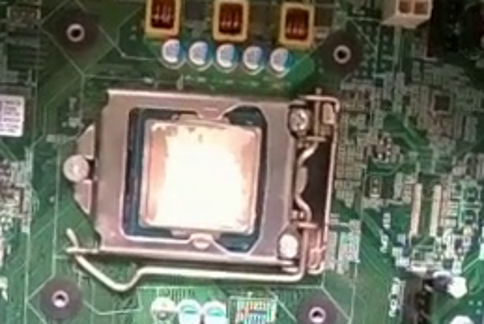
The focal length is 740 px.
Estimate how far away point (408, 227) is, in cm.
21.5
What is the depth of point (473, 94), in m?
0.21
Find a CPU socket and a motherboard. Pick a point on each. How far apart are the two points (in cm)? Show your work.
CPU socket: at (215, 180), depth: about 20.7 cm
Motherboard: at (120, 77), depth: about 20.8 cm
Difference across the image: about 4.0 cm
Depth difference = 20.8 - 20.7 = 0.1 cm
Distance = sqrt(difference across the image^2 + depth difference^2) = sqrt(4.0^2 + 0.1^2) = 4.0 cm
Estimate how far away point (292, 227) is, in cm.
21.2
